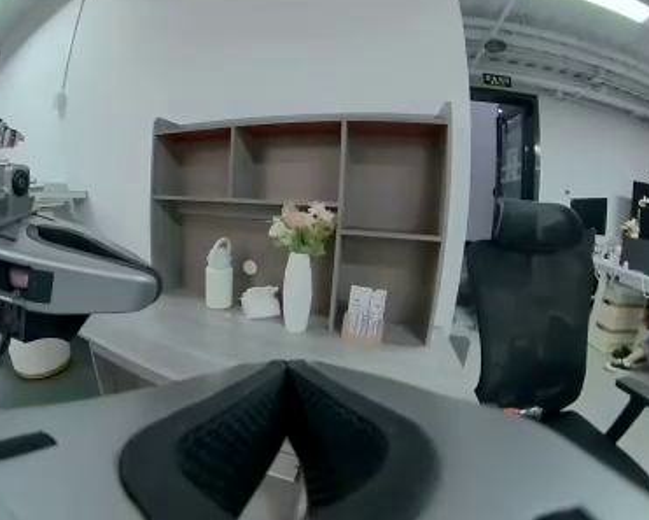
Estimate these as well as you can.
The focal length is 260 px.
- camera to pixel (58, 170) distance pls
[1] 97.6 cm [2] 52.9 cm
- [1] 97.6 cm
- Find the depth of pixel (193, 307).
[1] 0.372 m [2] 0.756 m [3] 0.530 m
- [2] 0.756 m
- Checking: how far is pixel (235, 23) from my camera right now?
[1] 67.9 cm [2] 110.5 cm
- [1] 67.9 cm
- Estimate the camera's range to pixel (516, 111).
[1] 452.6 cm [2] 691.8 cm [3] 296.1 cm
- [3] 296.1 cm
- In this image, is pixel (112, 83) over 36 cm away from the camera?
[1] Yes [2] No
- [1] Yes
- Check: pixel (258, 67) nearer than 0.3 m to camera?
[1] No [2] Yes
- [1] No
